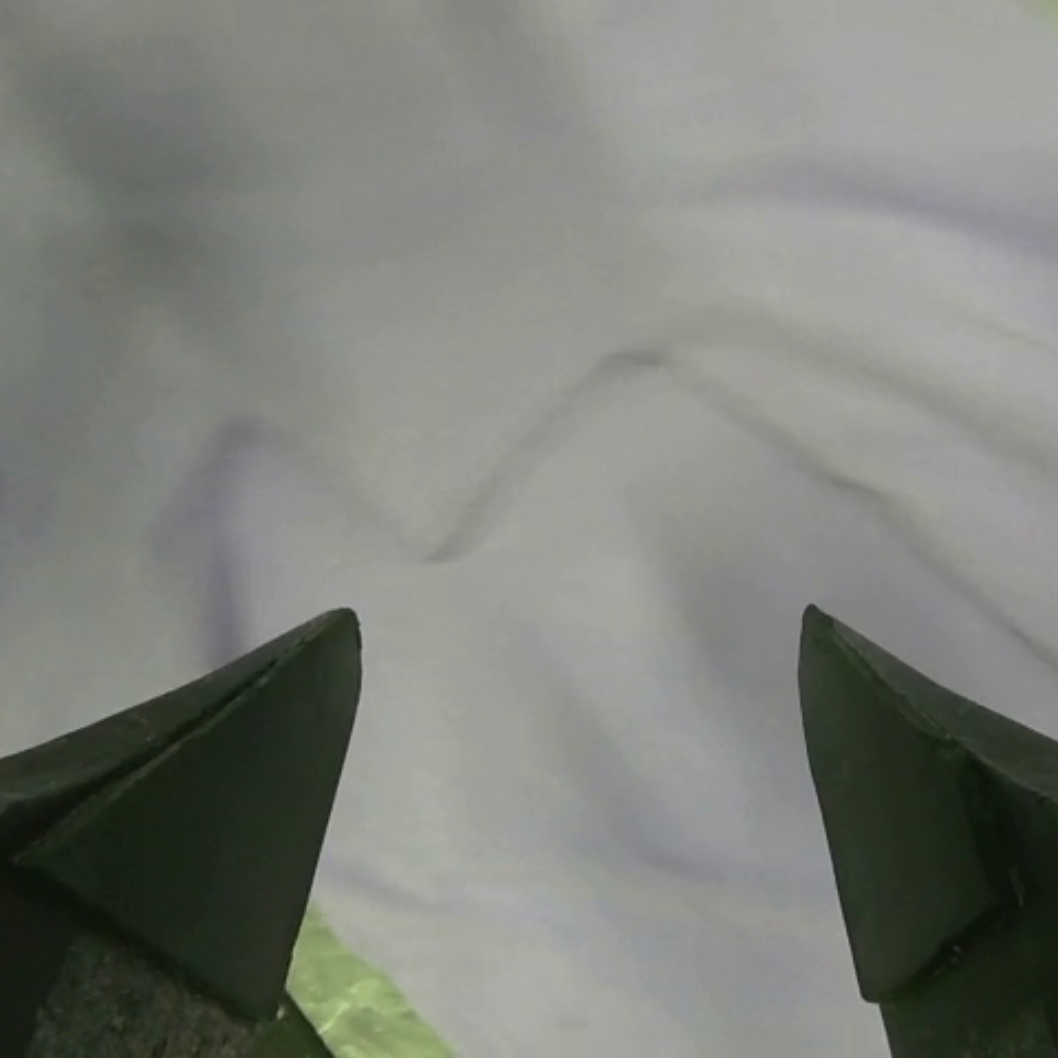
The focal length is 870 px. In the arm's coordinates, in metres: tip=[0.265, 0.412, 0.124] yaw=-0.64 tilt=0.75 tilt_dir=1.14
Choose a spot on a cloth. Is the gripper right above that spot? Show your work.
Cloth: at (576, 340)
Going straight down, the gripper lands at: (662, 538)
Gap right in the image ≈ -0.025 m
Gap up in the image ≈ 0.056 m
Image right, in the arm's axes = (cos(yaw), sin(yaw)) = (cos(-0.64), sin(-0.64)) = (0.802, -0.597)
Image up, in the arm's axes = (-sin(yaw), cos(yaw)) = (0.597, 0.802)
Move = gap right · image right + gap up · image up = -0.025 · (0.802, -0.597) + 0.056 · (0.597, 0.802) = (0.013, 0.060) m
Goal = tip + move = (0.265, 0.412) + (0.013, 0.060) = (0.278, 0.472) m
Length of the move = √(0.013² + 0.060²) = 0.061 m
Lined up (within 0.02 m)? 0.061 ≥ 0.02, so no
